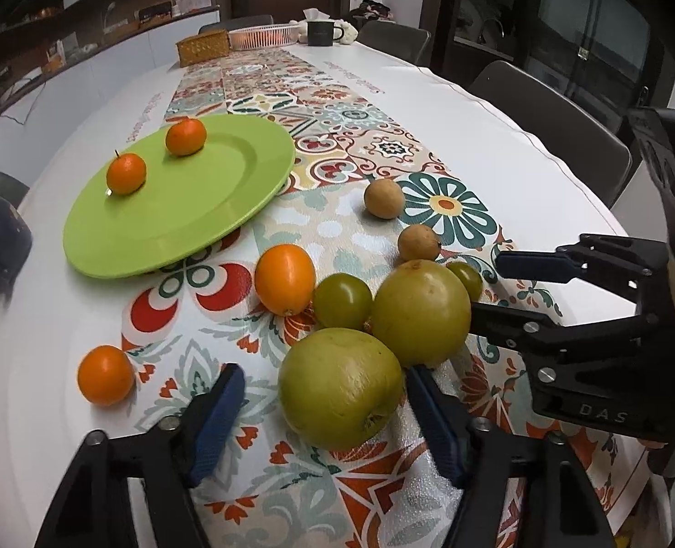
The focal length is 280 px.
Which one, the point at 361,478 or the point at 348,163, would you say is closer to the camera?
the point at 361,478

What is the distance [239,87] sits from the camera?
1.262ft

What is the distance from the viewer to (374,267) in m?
0.171

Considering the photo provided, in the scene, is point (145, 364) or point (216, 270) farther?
point (216, 270)

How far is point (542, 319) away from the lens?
0.097 meters

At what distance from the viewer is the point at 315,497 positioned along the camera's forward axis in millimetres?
95

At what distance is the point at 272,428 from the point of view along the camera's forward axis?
0.113 m

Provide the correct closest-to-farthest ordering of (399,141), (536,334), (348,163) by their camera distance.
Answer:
(536,334) < (348,163) < (399,141)

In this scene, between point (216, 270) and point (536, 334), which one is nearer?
point (536, 334)

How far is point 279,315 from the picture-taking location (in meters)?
0.135

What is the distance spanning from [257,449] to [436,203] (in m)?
0.209

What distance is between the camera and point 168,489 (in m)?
0.042

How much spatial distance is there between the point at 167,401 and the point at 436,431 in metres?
0.126

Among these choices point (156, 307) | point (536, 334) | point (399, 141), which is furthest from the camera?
point (399, 141)

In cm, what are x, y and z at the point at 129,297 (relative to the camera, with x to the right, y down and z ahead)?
(-13.5, 1.3, 14.6)

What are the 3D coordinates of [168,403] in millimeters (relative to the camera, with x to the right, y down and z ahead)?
(-86, 65, 114)

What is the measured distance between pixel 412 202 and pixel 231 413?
0.189 m

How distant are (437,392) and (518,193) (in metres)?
0.256

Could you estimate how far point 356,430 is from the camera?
3.37 inches

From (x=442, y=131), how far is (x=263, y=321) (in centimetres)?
31.4

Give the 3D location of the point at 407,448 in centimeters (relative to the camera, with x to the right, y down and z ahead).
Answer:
(3.4, 8.1, 11.1)

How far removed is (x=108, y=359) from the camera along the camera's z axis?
99mm

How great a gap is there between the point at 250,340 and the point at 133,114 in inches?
20.30
